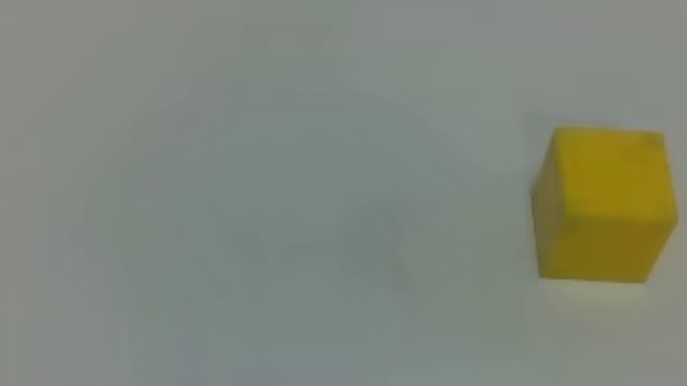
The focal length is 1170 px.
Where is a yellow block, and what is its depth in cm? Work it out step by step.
Location: (606, 206)
Edge pixels: (604, 130), (604, 280)
Size in the image = 280 - 130 = 150 px
Actual size ≈ 5.2 cm
Distance = focal length · actual size / size in the image = 1170 · 5.2 / 150 = 40.6 cm
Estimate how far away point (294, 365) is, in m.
0.39
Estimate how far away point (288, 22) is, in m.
0.48
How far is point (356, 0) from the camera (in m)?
0.49
